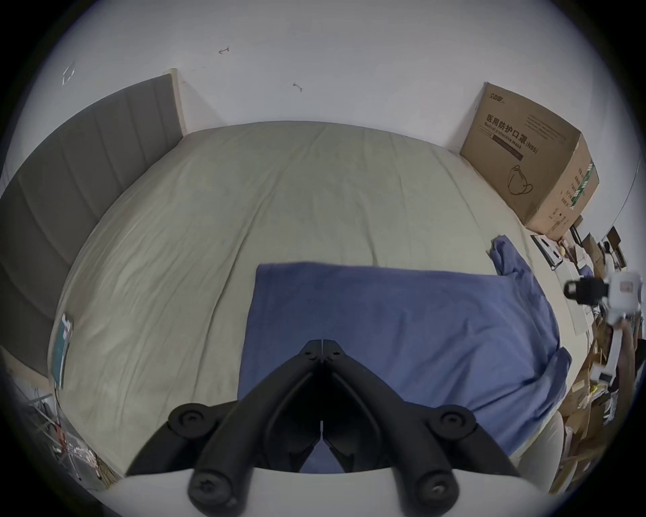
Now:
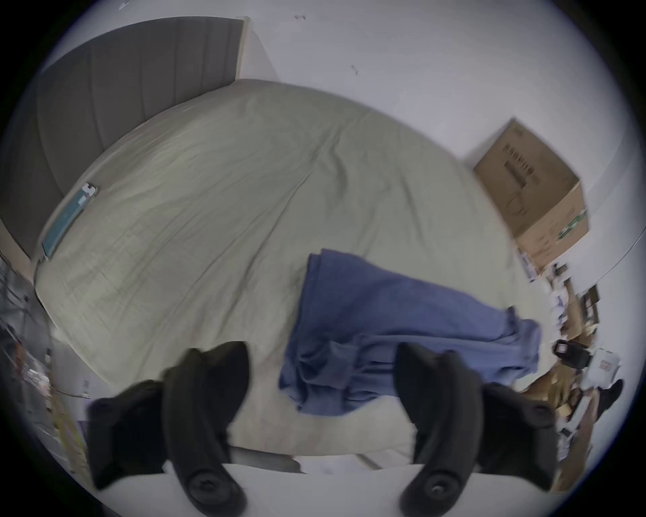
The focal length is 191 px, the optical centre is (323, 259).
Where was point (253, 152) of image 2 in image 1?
[175, 257]
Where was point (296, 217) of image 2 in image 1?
[217, 350]
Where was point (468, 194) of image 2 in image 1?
[460, 195]
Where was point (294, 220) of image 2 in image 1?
[215, 356]
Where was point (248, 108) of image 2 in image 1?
[181, 180]
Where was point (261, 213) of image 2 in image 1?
[184, 352]
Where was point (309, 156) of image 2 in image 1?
[233, 241]
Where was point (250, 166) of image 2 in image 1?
[171, 281]
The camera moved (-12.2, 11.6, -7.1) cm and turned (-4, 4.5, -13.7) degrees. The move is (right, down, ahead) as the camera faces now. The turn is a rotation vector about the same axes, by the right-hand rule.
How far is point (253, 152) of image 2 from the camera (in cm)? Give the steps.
Same point in image 1: (175, 257)
Lens distortion: too large to triangulate
Depth ≈ 29.9 cm
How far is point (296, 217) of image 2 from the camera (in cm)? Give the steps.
Same point in image 1: (217, 350)
Lens distortion: too large to triangulate
Depth ≈ 25.0 cm
